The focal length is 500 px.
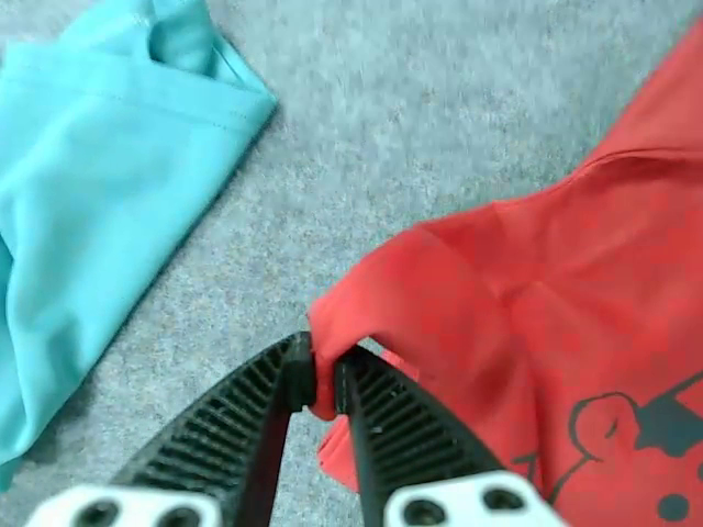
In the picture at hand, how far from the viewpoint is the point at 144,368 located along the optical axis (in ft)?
0.692

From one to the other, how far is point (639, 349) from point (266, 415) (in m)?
0.131

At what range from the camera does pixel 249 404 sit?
97mm

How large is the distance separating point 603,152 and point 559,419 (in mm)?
94

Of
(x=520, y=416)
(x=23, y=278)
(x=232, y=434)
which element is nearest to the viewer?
(x=232, y=434)

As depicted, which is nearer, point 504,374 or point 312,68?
point 504,374

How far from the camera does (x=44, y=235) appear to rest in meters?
0.196

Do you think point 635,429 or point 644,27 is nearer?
point 635,429

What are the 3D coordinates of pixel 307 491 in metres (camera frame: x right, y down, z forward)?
(-0.013, 0.092, 0.199)

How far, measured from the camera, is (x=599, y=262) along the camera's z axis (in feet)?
0.570

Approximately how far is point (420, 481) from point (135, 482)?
0.044 m

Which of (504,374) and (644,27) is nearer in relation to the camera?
(504,374)

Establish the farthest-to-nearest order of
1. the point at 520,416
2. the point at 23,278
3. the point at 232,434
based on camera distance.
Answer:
1. the point at 23,278
2. the point at 520,416
3. the point at 232,434

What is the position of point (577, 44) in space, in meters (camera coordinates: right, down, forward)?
(0.099, -0.089, 0.210)

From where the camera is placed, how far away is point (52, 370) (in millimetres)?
197

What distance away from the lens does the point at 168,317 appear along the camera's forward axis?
0.212 meters

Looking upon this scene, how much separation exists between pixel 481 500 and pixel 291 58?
0.645 feet

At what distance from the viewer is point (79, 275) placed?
203mm

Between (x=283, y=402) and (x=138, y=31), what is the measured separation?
0.551 feet

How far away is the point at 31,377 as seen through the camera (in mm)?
193

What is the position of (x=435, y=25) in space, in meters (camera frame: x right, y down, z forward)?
(0.041, -0.100, 0.216)

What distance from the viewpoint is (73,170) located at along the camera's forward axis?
0.198 metres

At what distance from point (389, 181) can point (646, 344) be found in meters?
0.110
